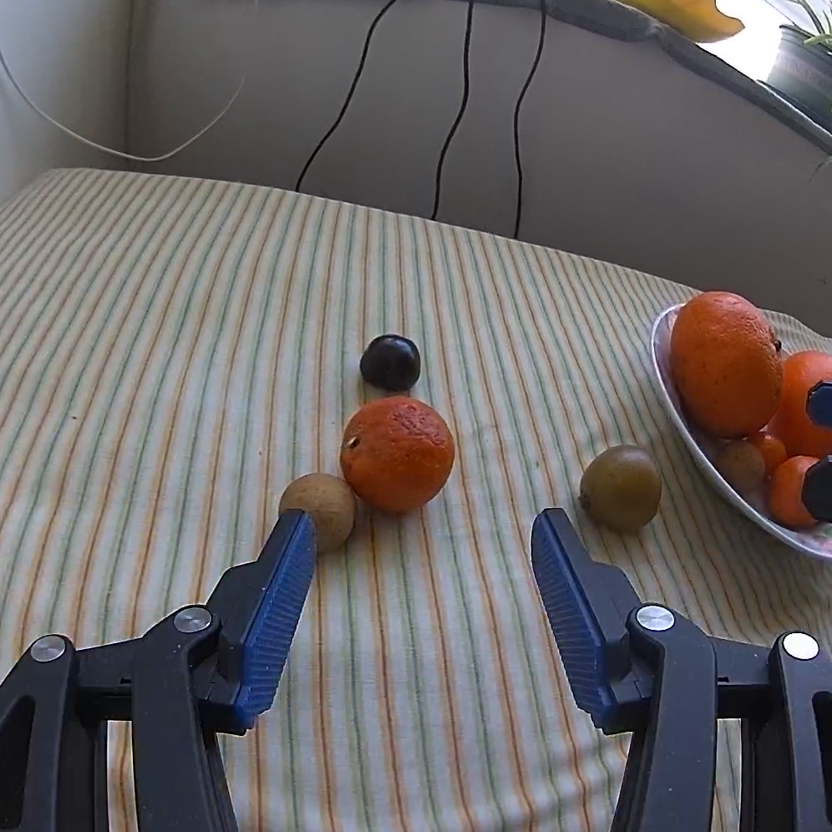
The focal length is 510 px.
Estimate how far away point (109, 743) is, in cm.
9.1
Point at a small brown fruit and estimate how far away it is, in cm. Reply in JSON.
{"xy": [320, 499], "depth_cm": 14.5}
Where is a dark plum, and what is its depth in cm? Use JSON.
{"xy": [389, 360], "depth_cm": 20.1}
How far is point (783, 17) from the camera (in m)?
0.441
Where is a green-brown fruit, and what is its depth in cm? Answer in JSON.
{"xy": [620, 476], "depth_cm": 17.8}
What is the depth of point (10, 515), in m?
0.124
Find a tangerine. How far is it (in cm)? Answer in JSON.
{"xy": [398, 454], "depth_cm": 15.3}
